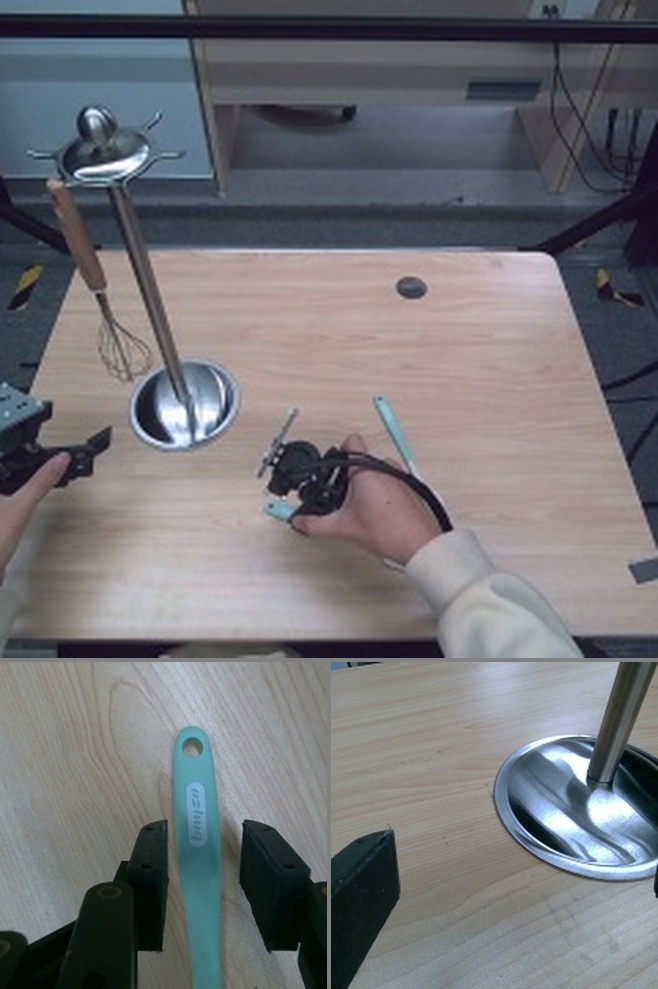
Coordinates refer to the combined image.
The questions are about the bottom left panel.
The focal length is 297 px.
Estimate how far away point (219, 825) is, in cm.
12.2
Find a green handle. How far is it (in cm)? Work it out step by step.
Location: (198, 860)
Opposite edges: (178, 859), (222, 856)
Apparent size = √((222 − 178)² + (859 − 856)²) = 44 px
True size ≈ 1.8 cm
Depth = focal length × true size / apparent size = 297 × 1.8 / 44 = 12.2 cm
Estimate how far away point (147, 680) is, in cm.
12.1
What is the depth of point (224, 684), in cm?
12.1
